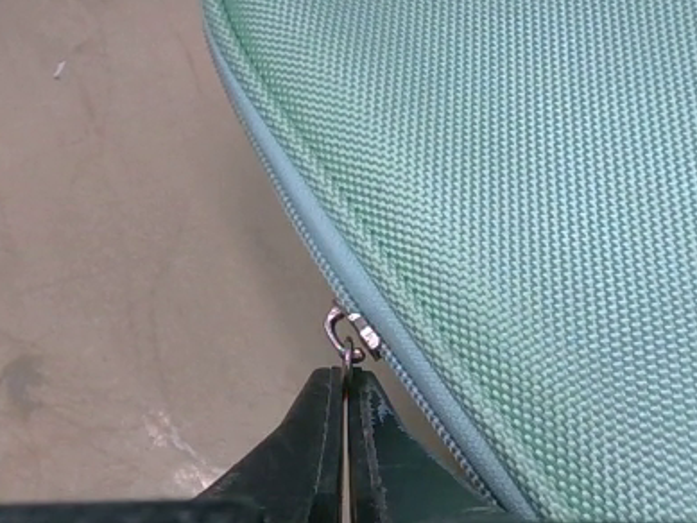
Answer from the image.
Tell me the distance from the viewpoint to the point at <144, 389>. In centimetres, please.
I'd estimate 22.4 cm.
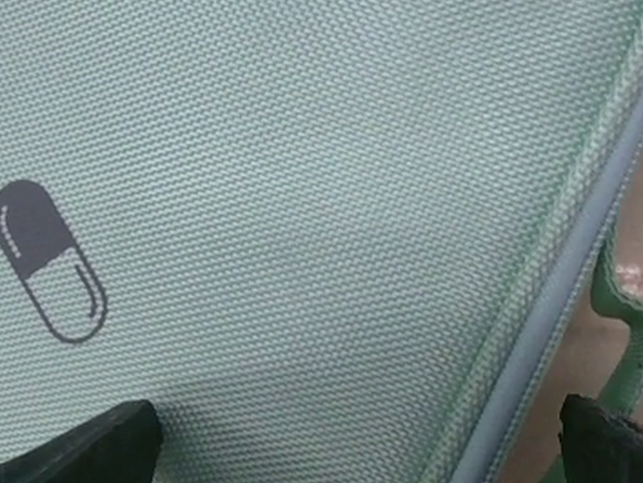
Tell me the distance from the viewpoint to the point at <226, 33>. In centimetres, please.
I'd estimate 15.1 cm.
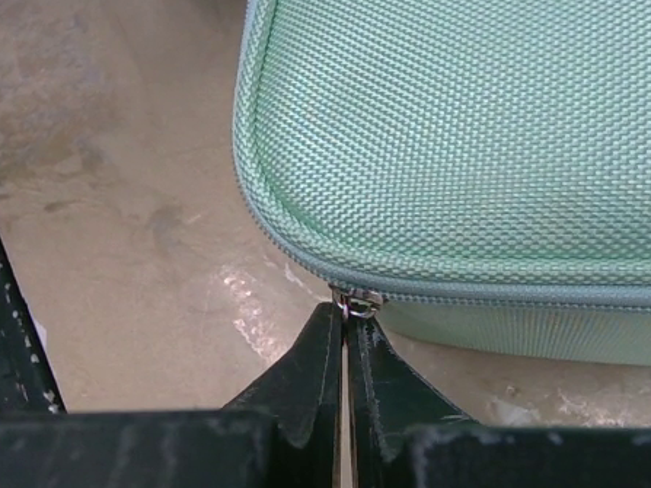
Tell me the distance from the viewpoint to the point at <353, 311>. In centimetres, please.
I'd estimate 12.8 cm.
